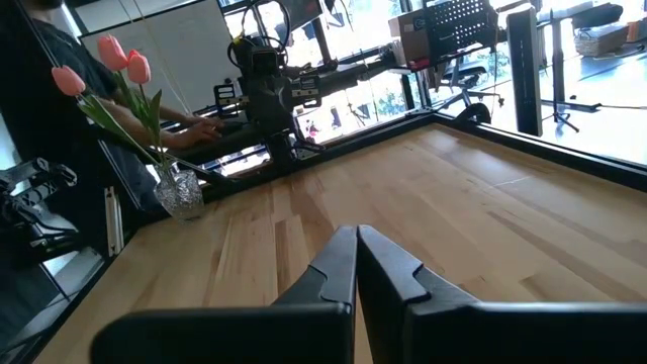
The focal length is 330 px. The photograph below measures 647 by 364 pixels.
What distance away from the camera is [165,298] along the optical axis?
17.34 inches

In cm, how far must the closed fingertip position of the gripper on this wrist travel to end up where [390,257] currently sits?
3.1

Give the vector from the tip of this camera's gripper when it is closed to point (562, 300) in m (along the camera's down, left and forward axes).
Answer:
(0.077, -0.176, 0.152)

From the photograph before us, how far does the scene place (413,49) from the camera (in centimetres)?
227.5

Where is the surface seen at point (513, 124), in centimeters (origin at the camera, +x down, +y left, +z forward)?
(-48.5, -154.8, 276.3)

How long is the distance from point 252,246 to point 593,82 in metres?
3.911

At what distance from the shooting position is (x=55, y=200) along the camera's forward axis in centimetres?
74.4

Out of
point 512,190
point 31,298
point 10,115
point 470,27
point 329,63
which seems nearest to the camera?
point 512,190

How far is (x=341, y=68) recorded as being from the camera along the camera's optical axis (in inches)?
46.88

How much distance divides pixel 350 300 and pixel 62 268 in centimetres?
86.8

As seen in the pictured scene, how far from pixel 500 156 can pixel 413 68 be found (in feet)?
6.358

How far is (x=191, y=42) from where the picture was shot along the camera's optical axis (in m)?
2.941

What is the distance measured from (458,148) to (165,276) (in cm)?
53.9

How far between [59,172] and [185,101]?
8.528 ft

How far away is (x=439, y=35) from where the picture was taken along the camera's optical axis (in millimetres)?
2227

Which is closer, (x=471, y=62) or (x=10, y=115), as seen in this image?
(x=10, y=115)

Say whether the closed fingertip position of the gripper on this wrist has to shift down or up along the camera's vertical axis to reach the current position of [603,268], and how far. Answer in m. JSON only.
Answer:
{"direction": "down", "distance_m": 0.055}

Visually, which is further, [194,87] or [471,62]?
[471,62]

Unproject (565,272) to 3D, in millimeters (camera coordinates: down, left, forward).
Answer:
(79, -206, 284)

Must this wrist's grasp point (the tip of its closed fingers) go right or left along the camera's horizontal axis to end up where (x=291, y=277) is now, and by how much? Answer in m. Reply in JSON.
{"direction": "left", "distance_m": 0.057}

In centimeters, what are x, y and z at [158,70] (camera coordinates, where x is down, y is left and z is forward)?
(-100.9, 154.9, 294.1)

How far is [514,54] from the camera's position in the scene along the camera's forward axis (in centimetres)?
216.6

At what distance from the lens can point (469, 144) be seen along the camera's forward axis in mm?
604

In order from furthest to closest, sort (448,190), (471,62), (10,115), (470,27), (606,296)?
(471,62) > (470,27) > (10,115) > (448,190) > (606,296)

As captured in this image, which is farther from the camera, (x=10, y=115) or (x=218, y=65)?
(x=218, y=65)

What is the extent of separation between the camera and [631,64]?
10.746ft

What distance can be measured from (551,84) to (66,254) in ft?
11.489
